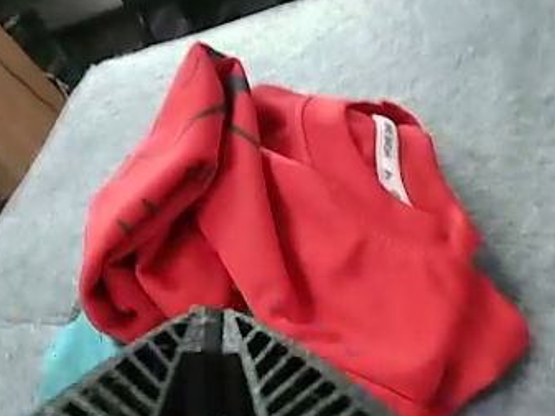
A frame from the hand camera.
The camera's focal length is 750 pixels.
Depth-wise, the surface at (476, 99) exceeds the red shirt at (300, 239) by 8.6 centimetres.
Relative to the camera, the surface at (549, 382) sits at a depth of 27.9 centimetres.
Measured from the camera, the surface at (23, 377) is 43.2 centimetres away.
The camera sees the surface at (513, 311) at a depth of 28.9 centimetres.
